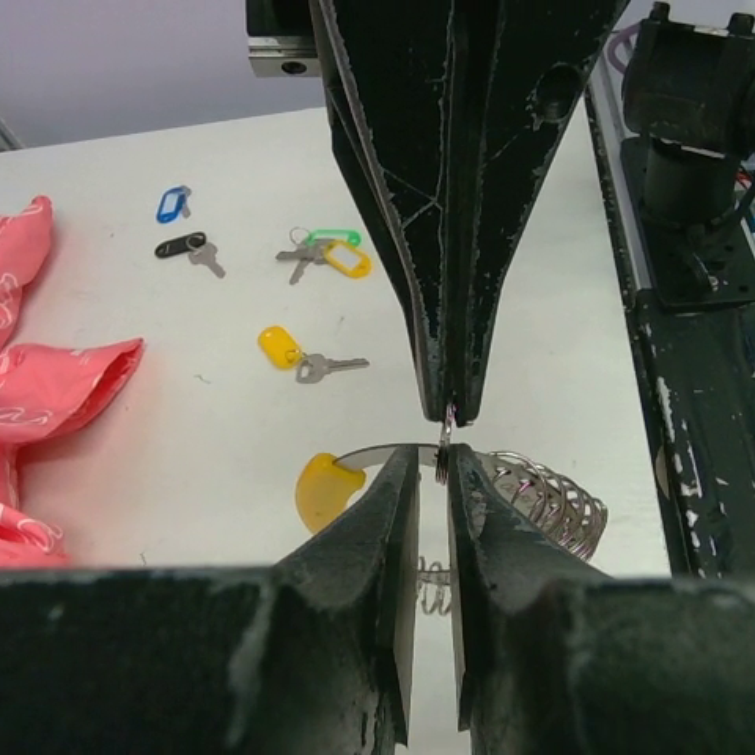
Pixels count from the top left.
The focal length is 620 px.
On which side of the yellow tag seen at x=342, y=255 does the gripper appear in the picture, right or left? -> Right.
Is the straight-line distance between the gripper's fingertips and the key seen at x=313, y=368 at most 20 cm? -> No.
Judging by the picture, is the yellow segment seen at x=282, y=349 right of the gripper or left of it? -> Left.
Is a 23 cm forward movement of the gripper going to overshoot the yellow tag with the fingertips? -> No.
